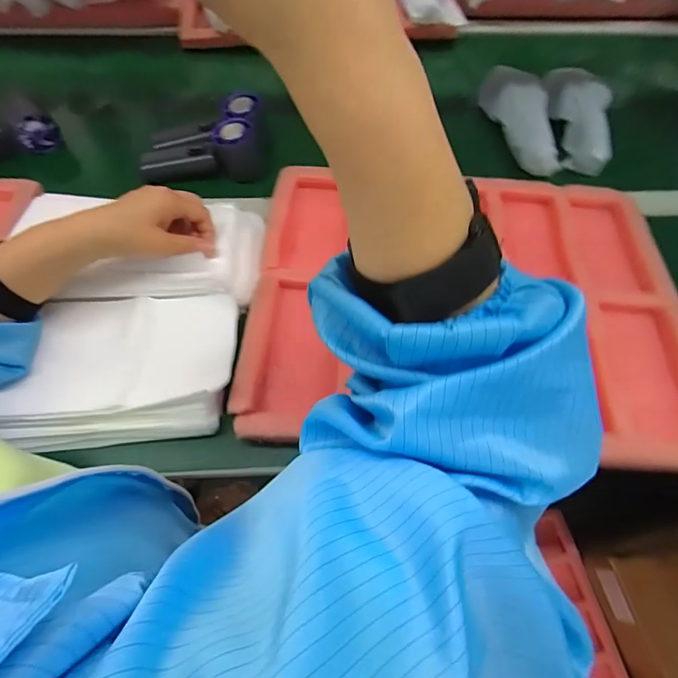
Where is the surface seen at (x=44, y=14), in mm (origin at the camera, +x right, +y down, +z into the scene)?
(-478, -526, 673)

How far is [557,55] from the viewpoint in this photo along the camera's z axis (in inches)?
32.16

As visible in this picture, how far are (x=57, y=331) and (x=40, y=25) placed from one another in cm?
63.0

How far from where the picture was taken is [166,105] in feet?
2.397

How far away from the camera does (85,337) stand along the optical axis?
0.400 m

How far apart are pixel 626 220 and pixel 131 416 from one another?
578mm

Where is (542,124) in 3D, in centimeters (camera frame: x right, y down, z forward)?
(27.7, -29.2, 56.4)

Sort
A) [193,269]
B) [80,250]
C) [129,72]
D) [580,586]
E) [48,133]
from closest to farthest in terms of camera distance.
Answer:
1. [80,250]
2. [193,269]
3. [48,133]
4. [129,72]
5. [580,586]

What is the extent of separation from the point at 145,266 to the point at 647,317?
1.662ft

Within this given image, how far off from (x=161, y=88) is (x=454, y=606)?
2.780 feet

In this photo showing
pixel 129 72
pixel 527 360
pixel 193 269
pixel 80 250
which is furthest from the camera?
pixel 129 72

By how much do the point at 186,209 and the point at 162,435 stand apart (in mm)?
215

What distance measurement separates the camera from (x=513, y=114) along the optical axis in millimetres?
584

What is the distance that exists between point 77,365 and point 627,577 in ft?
2.910

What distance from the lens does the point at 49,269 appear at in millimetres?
358

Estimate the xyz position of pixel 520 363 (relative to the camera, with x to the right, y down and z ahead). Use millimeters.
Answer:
(75, 10, 171)

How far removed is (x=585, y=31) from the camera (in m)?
0.778

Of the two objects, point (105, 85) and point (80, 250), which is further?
point (105, 85)

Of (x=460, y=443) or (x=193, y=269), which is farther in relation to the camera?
(x=193, y=269)

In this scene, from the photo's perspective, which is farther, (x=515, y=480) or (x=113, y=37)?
(x=113, y=37)

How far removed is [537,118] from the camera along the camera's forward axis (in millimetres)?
564

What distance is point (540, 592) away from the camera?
187 millimetres

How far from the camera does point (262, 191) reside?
1.743 feet
